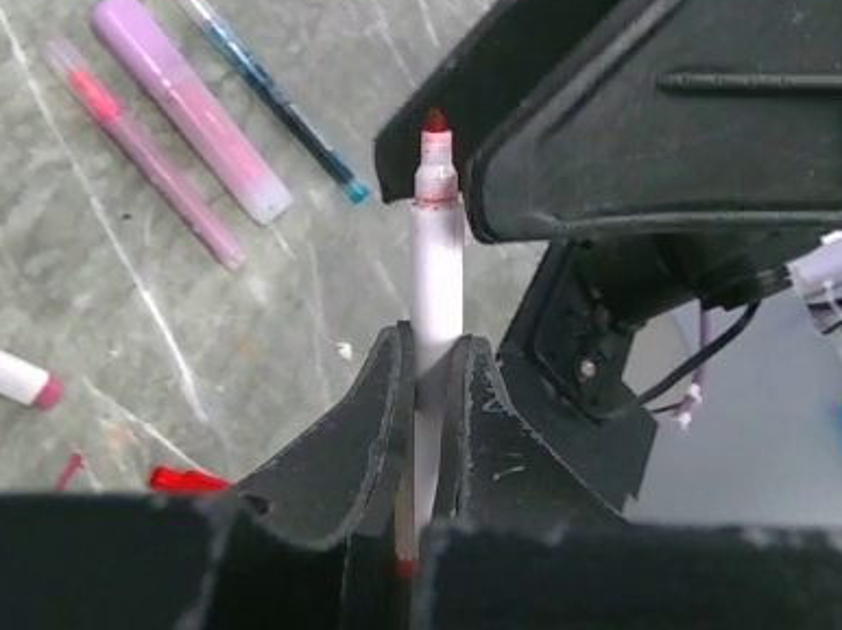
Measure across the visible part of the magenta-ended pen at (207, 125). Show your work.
Real size ≈ 11.7 cm
Edges: (104, 1), (280, 212)
Size in the image = √((280 - 104)² + (212 - 1)²) = 275 px
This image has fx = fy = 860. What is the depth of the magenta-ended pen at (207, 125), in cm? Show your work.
Distance = focal length × real size / size in the image = 860 × 11.7 / 275 = 36.6 cm
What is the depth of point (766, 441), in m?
0.645
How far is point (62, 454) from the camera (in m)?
0.292
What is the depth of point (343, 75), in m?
0.480
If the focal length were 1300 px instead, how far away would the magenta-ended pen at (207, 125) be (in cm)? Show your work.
Distance = focal length × real size / size in the image = 1300 × 11.7 / 275 = 55.3 cm
